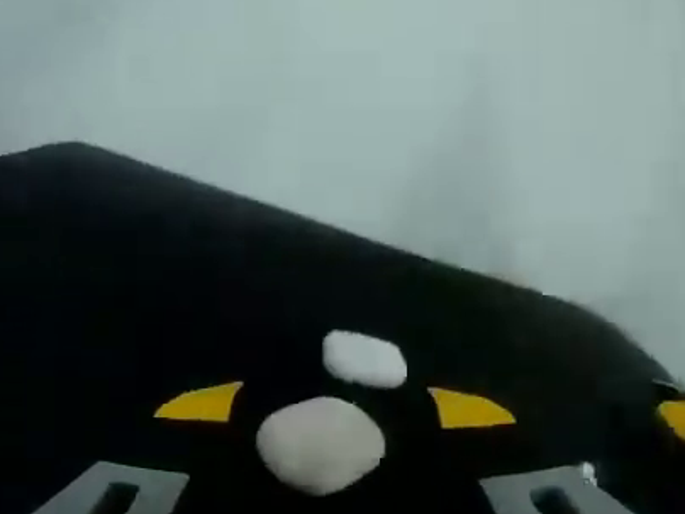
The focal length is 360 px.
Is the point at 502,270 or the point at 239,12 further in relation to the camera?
the point at 502,270

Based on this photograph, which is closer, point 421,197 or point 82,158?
point 82,158

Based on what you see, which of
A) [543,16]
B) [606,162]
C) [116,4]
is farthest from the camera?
[606,162]

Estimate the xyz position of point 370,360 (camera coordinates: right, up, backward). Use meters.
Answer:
(0.018, -0.065, -0.220)

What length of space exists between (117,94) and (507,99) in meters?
0.624

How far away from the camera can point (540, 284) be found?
0.670 m

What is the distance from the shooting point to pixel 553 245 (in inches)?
25.01

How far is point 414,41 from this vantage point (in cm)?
45.3

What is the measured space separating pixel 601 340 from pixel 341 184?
0.514 m

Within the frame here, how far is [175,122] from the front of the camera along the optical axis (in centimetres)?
46.1

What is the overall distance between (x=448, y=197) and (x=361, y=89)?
0.224 metres

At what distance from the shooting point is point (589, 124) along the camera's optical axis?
1.763ft

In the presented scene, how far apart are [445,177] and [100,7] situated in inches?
24.69

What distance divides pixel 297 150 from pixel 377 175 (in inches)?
5.00

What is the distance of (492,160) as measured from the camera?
54.7 cm

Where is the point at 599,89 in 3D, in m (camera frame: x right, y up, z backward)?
(0.506, 0.312, -0.508)

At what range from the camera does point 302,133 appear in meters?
0.495

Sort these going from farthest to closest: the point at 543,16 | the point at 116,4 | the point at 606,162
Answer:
1. the point at 606,162
2. the point at 543,16
3. the point at 116,4

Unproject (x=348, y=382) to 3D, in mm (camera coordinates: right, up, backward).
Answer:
(4, -76, -208)

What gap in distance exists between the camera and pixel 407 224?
578mm

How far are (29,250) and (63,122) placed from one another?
393mm

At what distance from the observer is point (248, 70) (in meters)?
0.445

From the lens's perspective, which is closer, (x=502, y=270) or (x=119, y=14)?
(x=119, y=14)
